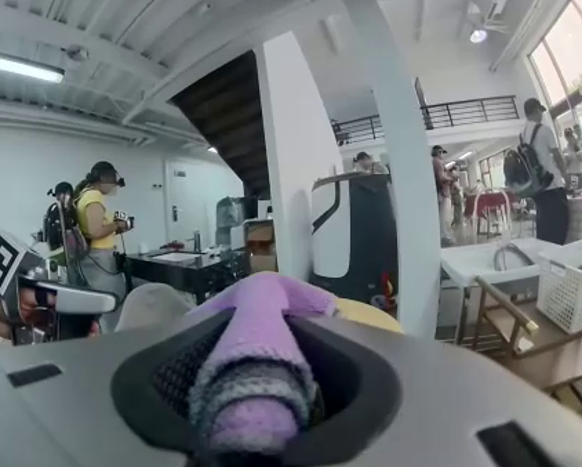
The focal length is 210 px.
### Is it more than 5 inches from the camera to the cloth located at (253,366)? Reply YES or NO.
NO.

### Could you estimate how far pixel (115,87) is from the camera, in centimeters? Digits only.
159.8

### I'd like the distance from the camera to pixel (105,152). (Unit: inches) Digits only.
88.9

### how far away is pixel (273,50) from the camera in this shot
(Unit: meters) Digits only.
1.528

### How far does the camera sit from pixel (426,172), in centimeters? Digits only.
92.8

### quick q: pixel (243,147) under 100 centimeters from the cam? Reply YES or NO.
NO.

